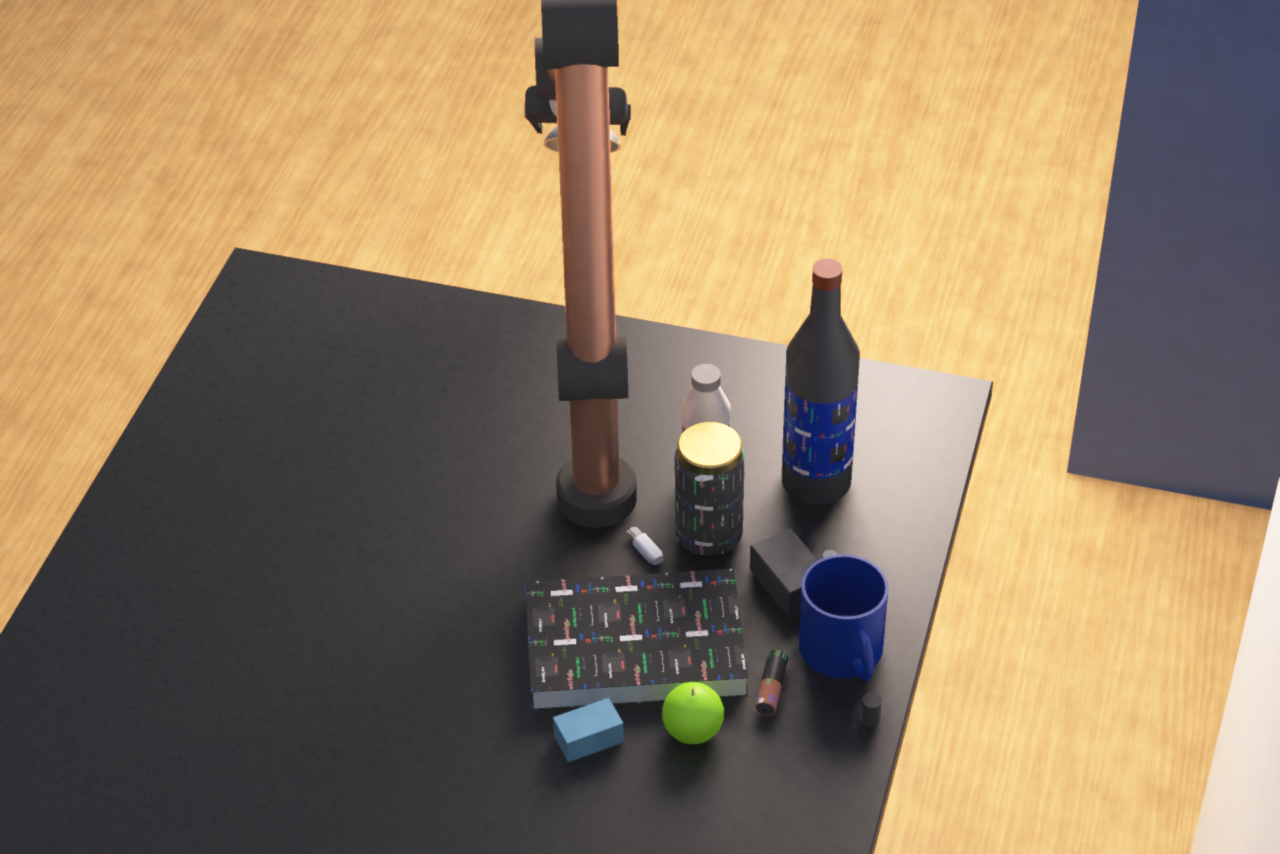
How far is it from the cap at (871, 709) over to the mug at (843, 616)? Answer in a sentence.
The vector from the cap at (871, 709) to the mug at (843, 616) has a length of 0.5 feet.

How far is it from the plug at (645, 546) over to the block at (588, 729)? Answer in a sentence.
The vector from the plug at (645, 546) to the block at (588, 729) has a length of 0.9 feet.

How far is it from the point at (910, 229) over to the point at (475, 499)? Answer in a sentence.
The vector from the point at (910, 229) to the point at (475, 499) has a length of 5.8 feet.

